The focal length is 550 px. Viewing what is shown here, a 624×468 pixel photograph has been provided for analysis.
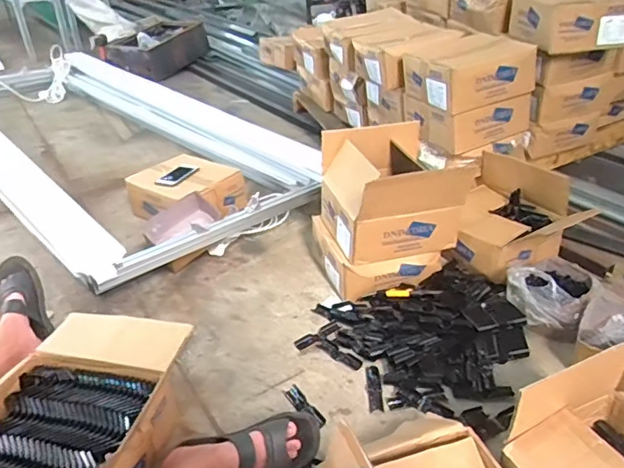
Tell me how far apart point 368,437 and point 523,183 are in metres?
0.906

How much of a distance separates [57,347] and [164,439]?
1.081 ft

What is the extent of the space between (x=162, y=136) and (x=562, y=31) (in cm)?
174.3

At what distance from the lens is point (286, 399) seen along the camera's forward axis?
119.2cm

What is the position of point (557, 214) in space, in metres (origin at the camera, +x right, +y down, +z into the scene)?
(0.718, -0.058, 1.553)

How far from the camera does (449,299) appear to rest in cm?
137.4

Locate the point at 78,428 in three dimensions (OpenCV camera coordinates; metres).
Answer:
(-0.436, 0.365, 1.053)

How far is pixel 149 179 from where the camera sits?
1.885 metres

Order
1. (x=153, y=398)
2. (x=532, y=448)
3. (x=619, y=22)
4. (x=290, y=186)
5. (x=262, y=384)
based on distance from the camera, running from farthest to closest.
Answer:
(x=290, y=186), (x=619, y=22), (x=262, y=384), (x=153, y=398), (x=532, y=448)

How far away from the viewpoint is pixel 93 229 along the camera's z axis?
1546mm

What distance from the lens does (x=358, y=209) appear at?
4.319 feet

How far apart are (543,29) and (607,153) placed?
69.0 cm

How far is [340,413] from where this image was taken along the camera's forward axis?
115.8cm

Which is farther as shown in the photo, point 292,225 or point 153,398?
point 292,225

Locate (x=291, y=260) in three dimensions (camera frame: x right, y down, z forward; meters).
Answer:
(-0.061, 0.080, 1.672)

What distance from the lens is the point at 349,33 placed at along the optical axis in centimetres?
191.9

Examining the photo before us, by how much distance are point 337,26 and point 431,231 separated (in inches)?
37.91

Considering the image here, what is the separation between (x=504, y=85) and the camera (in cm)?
149.5

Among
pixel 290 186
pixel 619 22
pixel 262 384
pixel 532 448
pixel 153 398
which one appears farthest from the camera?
pixel 290 186

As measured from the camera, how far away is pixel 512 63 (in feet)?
4.984

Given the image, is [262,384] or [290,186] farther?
[290,186]

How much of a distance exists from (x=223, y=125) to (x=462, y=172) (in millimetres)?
1348

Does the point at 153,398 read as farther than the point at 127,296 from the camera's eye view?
No
